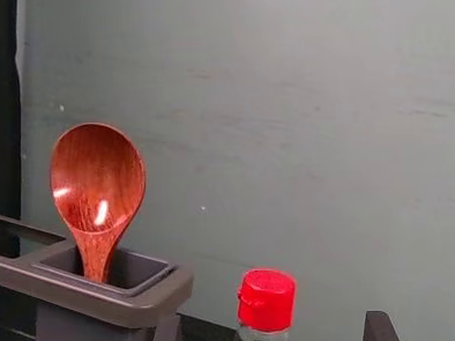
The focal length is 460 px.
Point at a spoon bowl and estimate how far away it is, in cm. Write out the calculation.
Position in the image: (97, 170)
Endpoints: (61, 216), (145, 181)
Size in the image = √((145 - 61)² + (216 - 181)²) = 91 px
Physical size ≈ 5.6 cm
Distance = focal length × physical size / size in the image = 460 × 5.6 / 91 = 28.3 cm
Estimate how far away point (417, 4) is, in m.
0.695
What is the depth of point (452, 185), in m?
0.714
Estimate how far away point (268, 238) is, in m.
0.818
